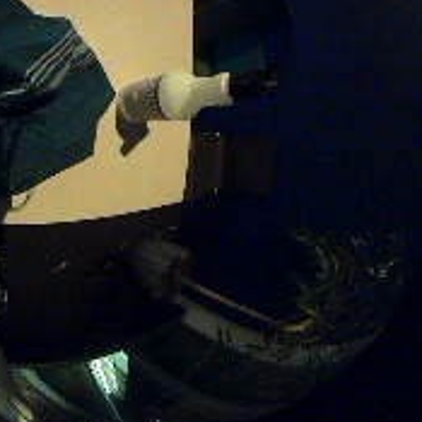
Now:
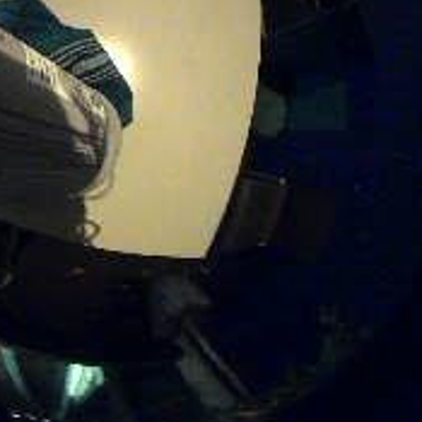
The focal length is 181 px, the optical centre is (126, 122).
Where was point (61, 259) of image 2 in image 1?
[41, 260]
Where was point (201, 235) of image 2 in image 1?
[175, 182]
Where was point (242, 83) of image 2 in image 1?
[182, 56]
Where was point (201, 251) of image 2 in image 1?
[179, 196]
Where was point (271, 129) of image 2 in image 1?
hidden
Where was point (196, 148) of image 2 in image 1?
hidden
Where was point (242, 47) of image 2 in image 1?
[178, 26]
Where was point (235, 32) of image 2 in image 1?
[172, 14]
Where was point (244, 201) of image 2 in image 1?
[192, 155]
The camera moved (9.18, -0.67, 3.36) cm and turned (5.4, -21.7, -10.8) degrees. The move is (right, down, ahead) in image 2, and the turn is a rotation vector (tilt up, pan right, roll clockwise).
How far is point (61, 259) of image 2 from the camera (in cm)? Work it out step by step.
In image 1: (41, 260)
Lens distortion: too large to triangulate
Estimated depth ≈ 108.0 cm
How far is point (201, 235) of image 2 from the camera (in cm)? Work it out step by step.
In image 1: (175, 182)
Lens distortion: too large to triangulate
Estimated depth ≈ 33.5 cm
